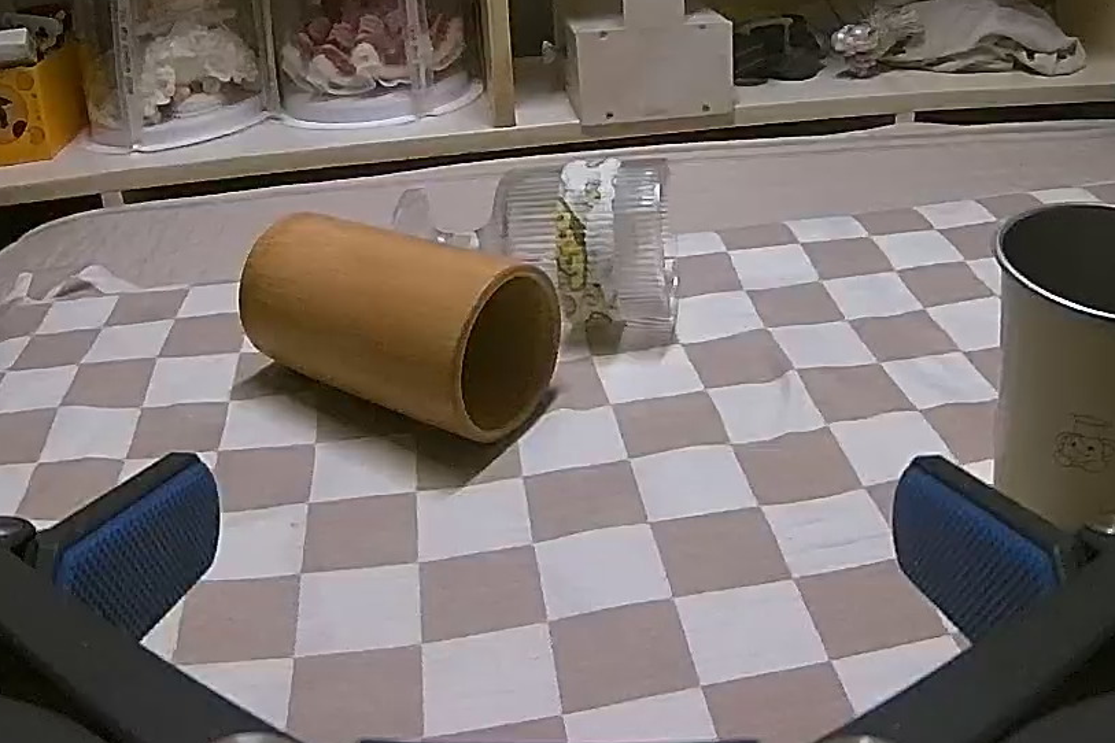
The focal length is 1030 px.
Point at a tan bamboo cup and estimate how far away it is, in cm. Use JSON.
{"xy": [439, 335], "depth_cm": 36.3}
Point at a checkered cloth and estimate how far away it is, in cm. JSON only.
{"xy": [676, 557], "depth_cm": 32.6}
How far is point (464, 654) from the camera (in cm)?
29.1
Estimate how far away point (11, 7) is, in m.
0.953
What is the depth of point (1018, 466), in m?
0.302
